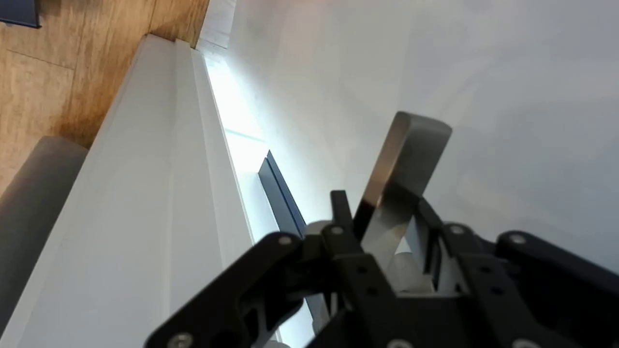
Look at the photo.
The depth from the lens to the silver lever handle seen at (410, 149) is 13.8 cm.
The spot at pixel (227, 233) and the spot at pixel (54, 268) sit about 11.9 cm from each other.
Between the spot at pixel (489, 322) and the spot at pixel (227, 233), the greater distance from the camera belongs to the spot at pixel (227, 233).
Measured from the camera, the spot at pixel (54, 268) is 20.8 cm away.
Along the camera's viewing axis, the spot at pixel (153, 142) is 38.7 cm out.
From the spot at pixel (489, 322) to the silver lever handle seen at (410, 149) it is 7.5 cm.
